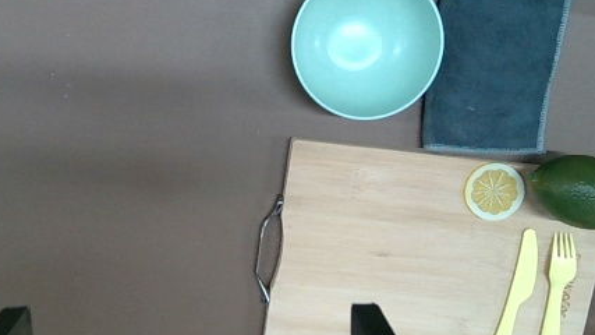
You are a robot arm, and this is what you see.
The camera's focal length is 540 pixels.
1. Give the along-axis distance from the fingertip plane to the pale grained wooden board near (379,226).
Around 36.3 cm to go.
2. Please report the left/right offset of the pale grained wooden board from the gripper.
Approximately 16.4 cm to the right.
